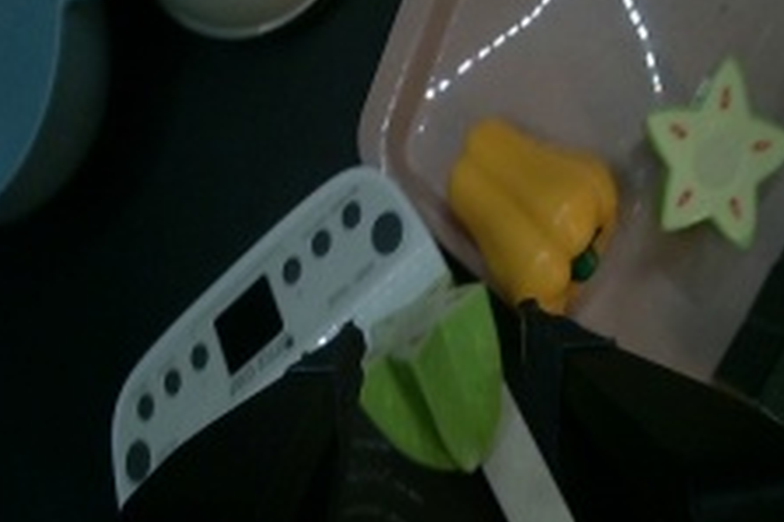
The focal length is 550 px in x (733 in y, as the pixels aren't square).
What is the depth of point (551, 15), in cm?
22.7
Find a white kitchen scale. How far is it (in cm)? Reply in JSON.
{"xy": [257, 331], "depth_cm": 21.1}
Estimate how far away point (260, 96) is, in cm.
24.6
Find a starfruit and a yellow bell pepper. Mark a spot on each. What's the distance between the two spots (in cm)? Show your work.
Starfruit: at (715, 148), depth ≈ 19.0 cm
Yellow bell pepper: at (537, 211), depth ≈ 18.7 cm
Offset across the image ≈ 6.6 cm
Depth offset = 19.0 − 18.7 = 0.3 cm
Total distance = √(offset across the image² + depth offset²) = √(6.6² + 0.3²) = 6.6 cm
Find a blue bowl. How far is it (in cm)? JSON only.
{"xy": [19, 15], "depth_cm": 26.3}
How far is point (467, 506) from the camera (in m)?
0.20
